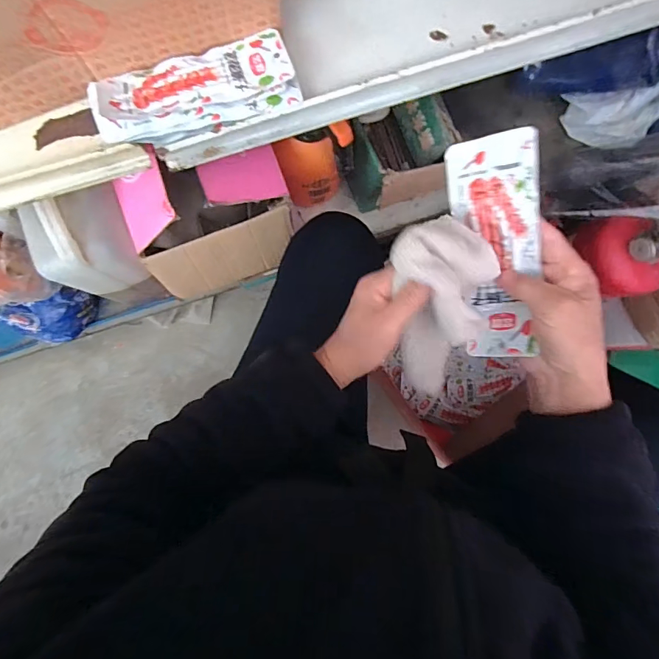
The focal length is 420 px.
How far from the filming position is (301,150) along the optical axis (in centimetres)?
59.4

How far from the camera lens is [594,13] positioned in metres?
0.426

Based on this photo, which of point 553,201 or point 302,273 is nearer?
point 302,273

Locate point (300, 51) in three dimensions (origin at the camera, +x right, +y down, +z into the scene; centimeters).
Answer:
(-2.9, -27.3, 41.5)

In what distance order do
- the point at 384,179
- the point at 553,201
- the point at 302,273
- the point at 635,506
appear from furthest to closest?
the point at 553,201 → the point at 384,179 → the point at 302,273 → the point at 635,506

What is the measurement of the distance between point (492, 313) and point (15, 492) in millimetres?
1002

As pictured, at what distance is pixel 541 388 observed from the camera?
33.5cm

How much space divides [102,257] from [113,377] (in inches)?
18.39

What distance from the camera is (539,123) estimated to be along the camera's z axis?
2.423 ft

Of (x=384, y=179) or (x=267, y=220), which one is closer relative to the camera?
(x=267, y=220)

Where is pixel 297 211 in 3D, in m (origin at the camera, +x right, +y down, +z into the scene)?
(-0.059, -0.217, 0.775)

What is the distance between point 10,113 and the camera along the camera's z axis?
1.280 feet

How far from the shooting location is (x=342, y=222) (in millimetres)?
549

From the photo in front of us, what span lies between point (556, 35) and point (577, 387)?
37.0cm

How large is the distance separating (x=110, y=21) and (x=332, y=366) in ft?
1.089

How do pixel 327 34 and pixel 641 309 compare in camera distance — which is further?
pixel 641 309

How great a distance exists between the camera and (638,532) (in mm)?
298

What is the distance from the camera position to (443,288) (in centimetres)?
29.7

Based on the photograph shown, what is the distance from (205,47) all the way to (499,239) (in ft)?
1.060

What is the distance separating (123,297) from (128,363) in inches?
11.59

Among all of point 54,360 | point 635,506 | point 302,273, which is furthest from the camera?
point 54,360

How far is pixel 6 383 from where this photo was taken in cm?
87.7

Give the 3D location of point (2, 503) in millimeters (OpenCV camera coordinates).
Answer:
(-668, 355, 862)
